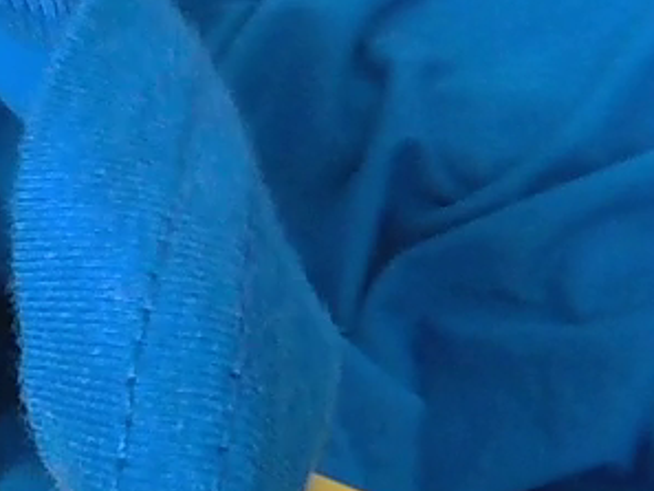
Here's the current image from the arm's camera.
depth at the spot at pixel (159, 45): 6.7 cm.
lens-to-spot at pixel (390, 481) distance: 22.9 cm.
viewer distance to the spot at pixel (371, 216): 25.9 cm.
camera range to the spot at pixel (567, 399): 24.0 cm.
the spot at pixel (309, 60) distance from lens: 27.4 cm.
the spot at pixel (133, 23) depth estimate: 6.7 cm.
